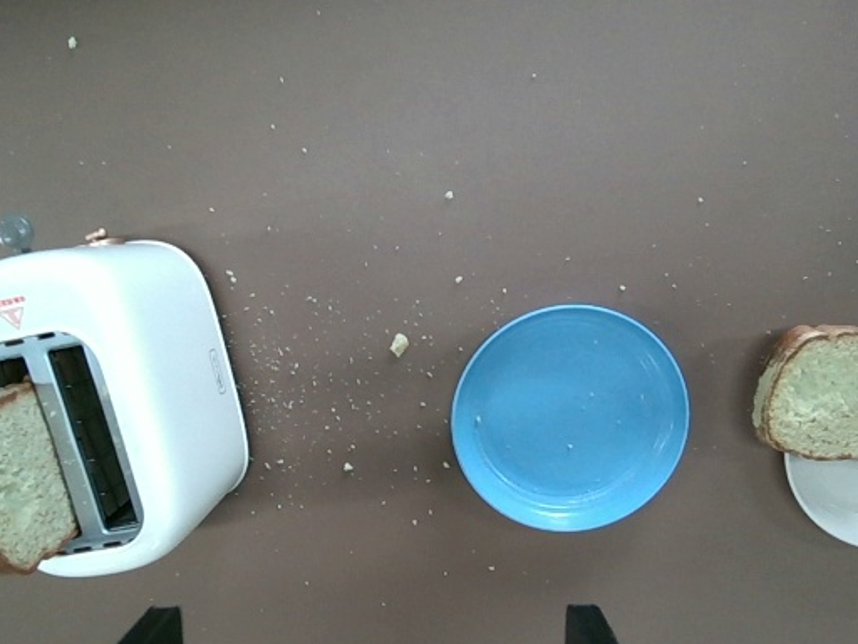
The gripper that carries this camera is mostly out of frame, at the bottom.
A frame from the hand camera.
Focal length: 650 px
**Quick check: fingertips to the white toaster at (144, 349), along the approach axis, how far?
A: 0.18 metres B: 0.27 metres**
B: 0.27 metres

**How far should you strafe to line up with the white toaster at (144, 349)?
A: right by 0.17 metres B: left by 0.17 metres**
B: left by 0.17 metres

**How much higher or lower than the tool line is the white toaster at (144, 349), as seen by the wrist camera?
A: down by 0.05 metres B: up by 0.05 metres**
B: up by 0.05 metres

